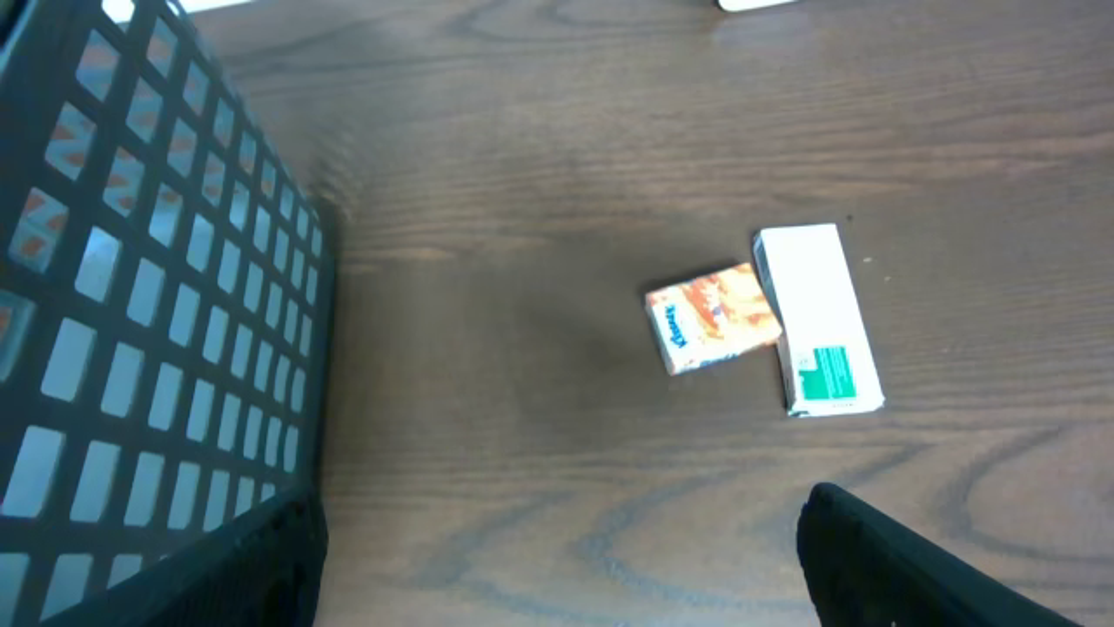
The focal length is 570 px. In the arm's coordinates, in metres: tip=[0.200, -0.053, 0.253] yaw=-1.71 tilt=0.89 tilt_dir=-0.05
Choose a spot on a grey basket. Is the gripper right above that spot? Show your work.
Grey basket: at (167, 262)
Going straight down, the gripper lands at: (604, 556)
Gap right in the picture: about -0.176 m
Gap up in the picture: about 0.109 m
Picture right, in the arm's axes = (cos(yaw), sin(yaw)) = (cos(-1.71), sin(-1.71)) = (-0.139, -0.990)
Picture up, in the arm's axes = (-sin(yaw), cos(yaw)) = (0.990, -0.139)
Move = gap right * picture right + gap up * picture up = -0.176 * (-0.139, -0.990) + 0.109 * (0.990, -0.139) = (0.132, 0.159) m
Target = tip + move = (0.200, -0.053) + (0.132, 0.159) = (0.332, 0.106) m
Length of the move = sqrt(0.132^2 + 0.159^2) = 0.207 m
Lined up (within 0.02 m)? 0.207 >= 0.02, so no
